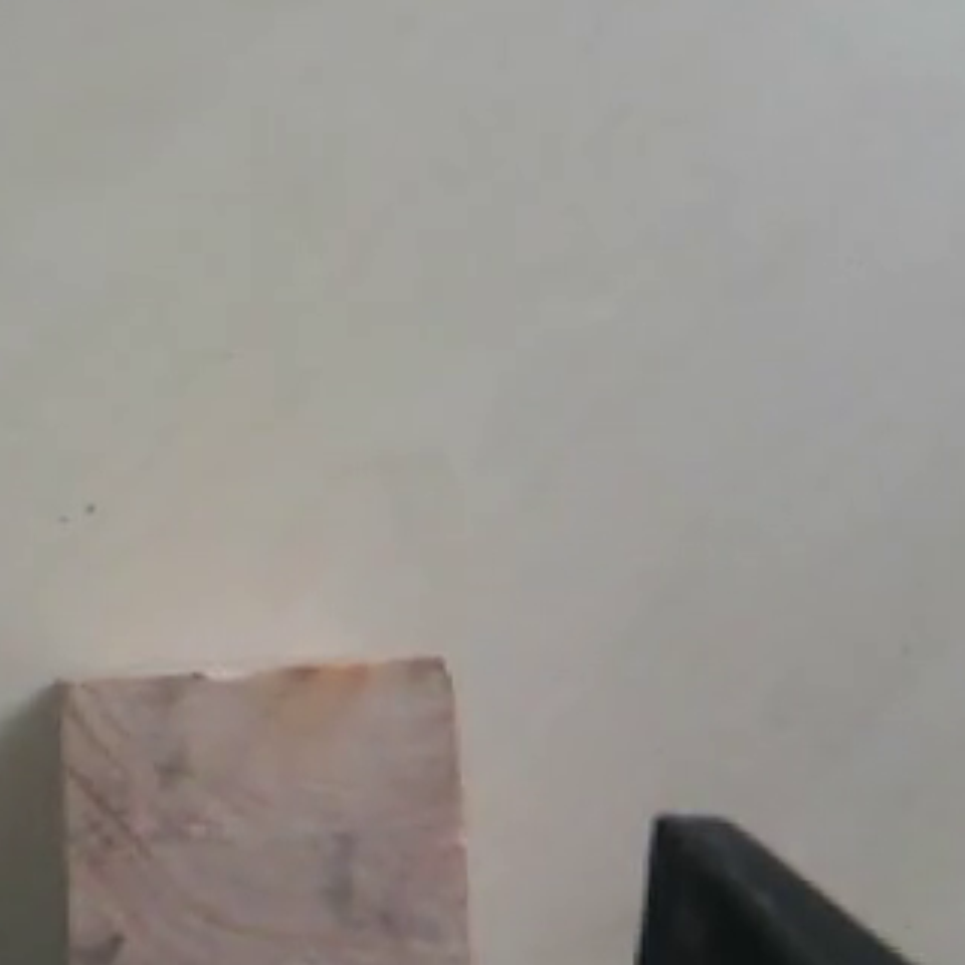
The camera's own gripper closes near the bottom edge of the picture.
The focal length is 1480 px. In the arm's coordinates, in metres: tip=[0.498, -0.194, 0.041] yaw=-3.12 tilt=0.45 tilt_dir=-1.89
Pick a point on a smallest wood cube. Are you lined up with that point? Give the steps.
Smallest wood cube: pixel (263, 824)
Where the gripper would land: (248, 871)
Error right in the image ≈ 0.002 m
Error up in the image ≈ 0.004 m
Image right, in the arm's axes = (cos(yaw), sin(yaw)) = (cos(-3.12), sin(-3.12)) = (-1.000, -0.022)
Image up, in the arm's axes = (-sin(yaw), cos(yaw)) = (0.022, -1.000)
Move = error right · image right + error up · image up = 0.002 · (-1.000, -0.022) + 0.004 · (0.022, -1.000) = (-0.002, -0.004) m
New position = tip + move = (0.498, -0.194) + (-0.002, -0.004) = (0.496, -0.198) m
Length of the move = √((-0.002)² + (-0.004)²) = 0.004 m
Lined up (within 0.02 m)? 0.004 < 0.02, so yes
